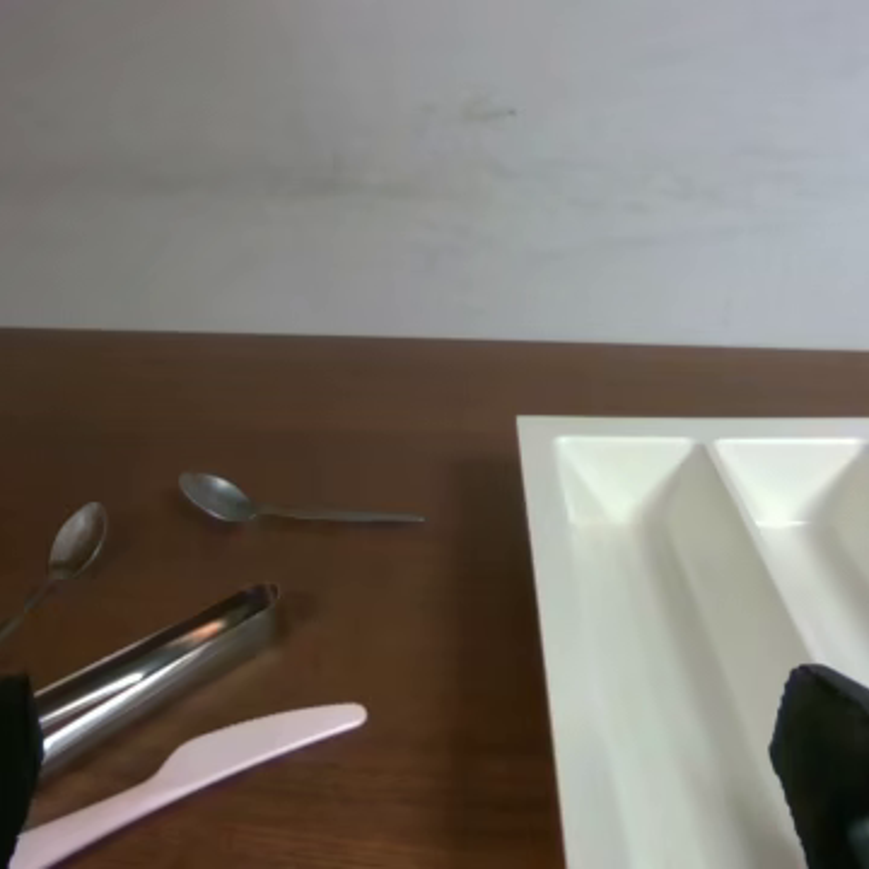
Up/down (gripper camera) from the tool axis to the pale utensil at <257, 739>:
Down.
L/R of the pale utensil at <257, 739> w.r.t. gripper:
Left.
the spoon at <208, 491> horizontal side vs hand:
Left.
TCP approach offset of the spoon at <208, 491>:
295 mm.
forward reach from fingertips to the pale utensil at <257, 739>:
144 mm.
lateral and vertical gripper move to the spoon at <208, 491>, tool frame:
110 mm left, then 140 mm down.
